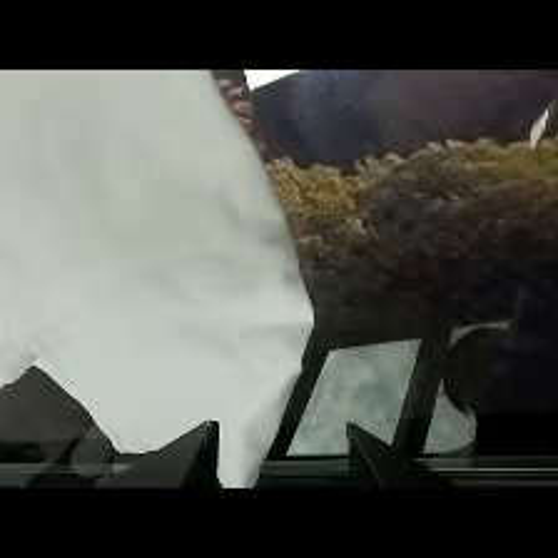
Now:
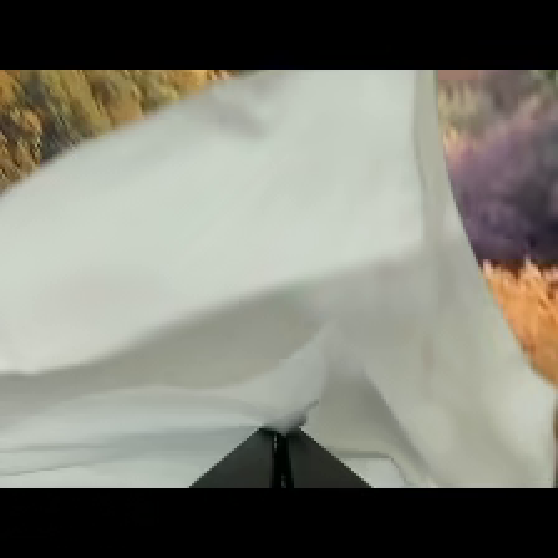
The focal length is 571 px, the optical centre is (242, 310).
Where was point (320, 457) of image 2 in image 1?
on the gripper
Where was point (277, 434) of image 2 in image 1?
on the gripper
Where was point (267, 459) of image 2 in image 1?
on the gripper
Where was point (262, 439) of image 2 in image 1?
on the gripper
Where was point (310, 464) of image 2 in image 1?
on the gripper
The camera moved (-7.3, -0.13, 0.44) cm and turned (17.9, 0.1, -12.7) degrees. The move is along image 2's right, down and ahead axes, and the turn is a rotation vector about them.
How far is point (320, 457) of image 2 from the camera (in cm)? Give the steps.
Match in image 1: it moves with the camera, so can't triangulate
Depth ~ 15.7 cm
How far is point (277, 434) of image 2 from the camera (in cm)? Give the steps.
Match in image 1: it moves with the camera, so can't triangulate
Depth ~ 17.9 cm
